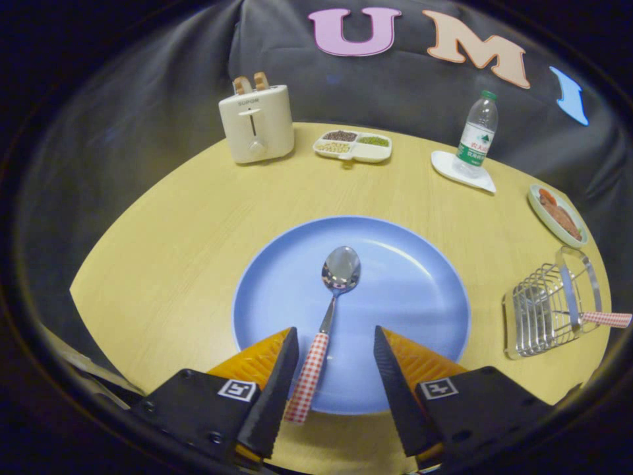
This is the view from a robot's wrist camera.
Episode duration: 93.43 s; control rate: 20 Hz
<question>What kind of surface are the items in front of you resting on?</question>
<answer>They are on a light wood-toned table with a curved edge.</answer>
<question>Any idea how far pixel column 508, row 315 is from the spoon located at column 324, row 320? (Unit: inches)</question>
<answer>approximately 8.1 in</answer>
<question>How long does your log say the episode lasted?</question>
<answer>93.43 s</answer>
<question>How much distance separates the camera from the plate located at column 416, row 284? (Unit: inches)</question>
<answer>approximately 7.7 in</answer>
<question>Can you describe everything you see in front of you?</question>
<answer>A large blue plate with a spoon lying across it sits between my two gripper fingers. Around it are a toaster with bread in its slots, a divided dish of small foods, a clear bottle with a green cap on a white dish, an oval dish of reddish-brown food and a metal wire rack holding another checkered handle. Colourful cut-out letters hang on dark fabric behind the table.</answer>
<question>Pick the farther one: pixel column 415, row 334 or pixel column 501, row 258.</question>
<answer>pixel column 501, row 258</answer>
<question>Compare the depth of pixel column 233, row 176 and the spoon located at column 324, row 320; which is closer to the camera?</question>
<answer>the spoon located at column 324, row 320</answer>
